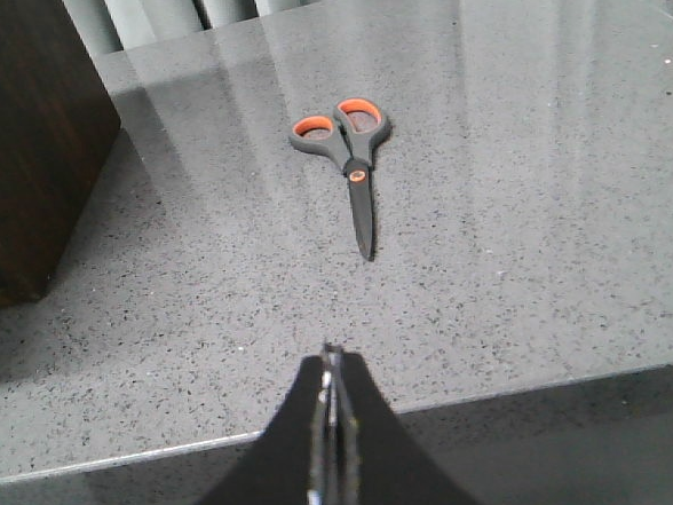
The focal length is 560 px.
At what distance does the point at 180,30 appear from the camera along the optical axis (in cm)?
76.2

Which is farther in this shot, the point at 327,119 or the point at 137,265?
the point at 327,119

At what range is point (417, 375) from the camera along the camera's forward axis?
261 millimetres

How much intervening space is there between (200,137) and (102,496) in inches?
12.49

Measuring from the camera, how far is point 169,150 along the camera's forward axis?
492mm

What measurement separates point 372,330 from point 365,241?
2.69 inches

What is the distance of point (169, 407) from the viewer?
27.5 centimetres

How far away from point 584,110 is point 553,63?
0.290 feet

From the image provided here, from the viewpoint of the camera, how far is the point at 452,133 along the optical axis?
420 millimetres

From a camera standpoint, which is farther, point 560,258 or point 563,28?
point 563,28

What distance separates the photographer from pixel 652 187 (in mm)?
327

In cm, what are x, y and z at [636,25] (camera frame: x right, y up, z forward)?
(26.3, 19.8, 49.3)

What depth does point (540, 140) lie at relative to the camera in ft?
1.27

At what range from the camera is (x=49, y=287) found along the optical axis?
0.37 m

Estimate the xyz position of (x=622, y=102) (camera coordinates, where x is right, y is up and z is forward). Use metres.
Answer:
(0.203, 0.107, 0.402)

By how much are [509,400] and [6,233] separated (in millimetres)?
297

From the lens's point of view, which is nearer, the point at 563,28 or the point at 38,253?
the point at 38,253

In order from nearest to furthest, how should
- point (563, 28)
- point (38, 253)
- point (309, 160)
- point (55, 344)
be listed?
point (55, 344)
point (38, 253)
point (309, 160)
point (563, 28)

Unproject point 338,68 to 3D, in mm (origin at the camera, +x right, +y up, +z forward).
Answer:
(2, 185, 562)

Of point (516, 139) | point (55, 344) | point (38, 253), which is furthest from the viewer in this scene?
point (516, 139)

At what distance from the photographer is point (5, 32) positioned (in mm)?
373

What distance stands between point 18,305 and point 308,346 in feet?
0.67

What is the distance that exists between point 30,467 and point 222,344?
0.10m
